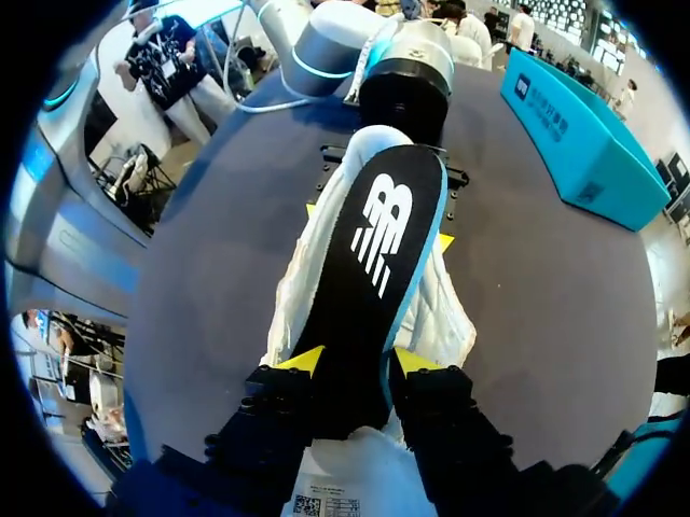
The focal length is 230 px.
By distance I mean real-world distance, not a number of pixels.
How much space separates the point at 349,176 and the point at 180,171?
2439 millimetres

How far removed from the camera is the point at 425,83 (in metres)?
0.11

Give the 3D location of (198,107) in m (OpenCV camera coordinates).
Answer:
(-1.061, -1.039, 0.928)

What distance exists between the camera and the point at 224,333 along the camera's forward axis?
19.6 cm

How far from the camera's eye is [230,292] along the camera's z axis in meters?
0.21

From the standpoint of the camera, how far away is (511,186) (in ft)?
0.78

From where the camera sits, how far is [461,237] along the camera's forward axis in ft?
0.71

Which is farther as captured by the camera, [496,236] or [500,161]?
[500,161]

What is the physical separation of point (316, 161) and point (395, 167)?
19.8 cm

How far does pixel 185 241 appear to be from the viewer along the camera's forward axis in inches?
9.68

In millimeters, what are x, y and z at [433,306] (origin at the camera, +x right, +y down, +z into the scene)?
(40, 22, 116)

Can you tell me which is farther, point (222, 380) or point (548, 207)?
point (548, 207)

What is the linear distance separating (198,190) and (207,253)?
0.14 m

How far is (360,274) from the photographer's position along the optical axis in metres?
0.12

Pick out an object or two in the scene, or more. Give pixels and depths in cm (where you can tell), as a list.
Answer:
- black insole (377, 248): 11.5 cm
- sneaker (444, 317)

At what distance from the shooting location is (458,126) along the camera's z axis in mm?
291

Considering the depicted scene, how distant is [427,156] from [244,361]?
22.3 cm
